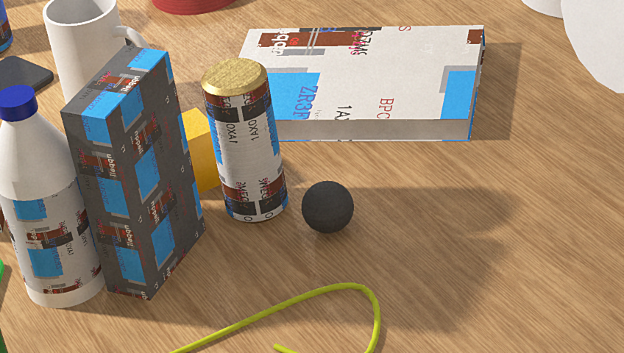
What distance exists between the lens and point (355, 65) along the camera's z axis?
56.79 inches

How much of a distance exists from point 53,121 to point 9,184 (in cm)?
29.6

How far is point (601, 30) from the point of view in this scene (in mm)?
1192

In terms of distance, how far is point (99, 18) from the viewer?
4.573 ft

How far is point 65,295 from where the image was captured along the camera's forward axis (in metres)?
1.247

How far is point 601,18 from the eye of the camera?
1185 millimetres

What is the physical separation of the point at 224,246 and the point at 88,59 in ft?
0.781

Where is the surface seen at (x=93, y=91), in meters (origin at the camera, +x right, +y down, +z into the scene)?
(-0.162, -0.063, 1.175)

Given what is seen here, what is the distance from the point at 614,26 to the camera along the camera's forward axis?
1175 millimetres

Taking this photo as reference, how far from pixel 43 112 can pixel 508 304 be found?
1.722ft

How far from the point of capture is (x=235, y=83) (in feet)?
4.060

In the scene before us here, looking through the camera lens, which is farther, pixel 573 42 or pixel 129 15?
pixel 129 15

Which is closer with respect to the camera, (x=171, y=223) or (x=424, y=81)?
(x=171, y=223)

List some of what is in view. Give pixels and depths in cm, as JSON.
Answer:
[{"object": "box", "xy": [135, 170], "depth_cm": 119.3}, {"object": "can", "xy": [245, 140], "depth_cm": 125.7}]

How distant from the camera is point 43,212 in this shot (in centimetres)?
119.8

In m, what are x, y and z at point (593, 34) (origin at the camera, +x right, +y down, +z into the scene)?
(0.214, -0.108, 1.203)

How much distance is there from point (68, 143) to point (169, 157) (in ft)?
0.269

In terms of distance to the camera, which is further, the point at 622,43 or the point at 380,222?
the point at 380,222
